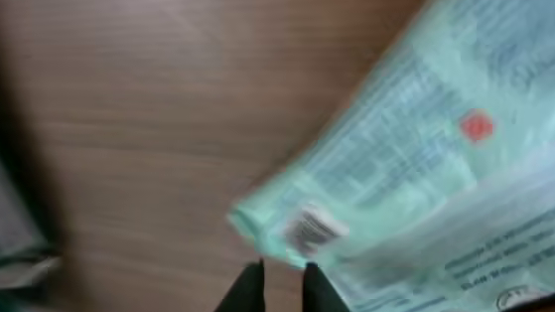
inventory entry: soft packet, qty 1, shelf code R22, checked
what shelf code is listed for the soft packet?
shelf code R22

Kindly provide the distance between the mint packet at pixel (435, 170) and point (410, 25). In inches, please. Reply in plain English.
1.6 in

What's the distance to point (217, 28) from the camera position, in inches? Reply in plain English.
Close to 4.1 in.

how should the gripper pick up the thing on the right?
pinch it gently by an edge or a raised fold, since it looks soft and could crumple or slip.

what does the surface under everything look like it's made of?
it looks like brown wood or a wood-effect laminate.

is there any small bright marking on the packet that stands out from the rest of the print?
yes, there's a small red patch, roughly diamond shaped from this angle.

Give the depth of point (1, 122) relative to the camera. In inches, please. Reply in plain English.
I'd say 6.1 in.

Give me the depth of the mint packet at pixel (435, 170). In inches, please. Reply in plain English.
About 2.9 in from the camera.

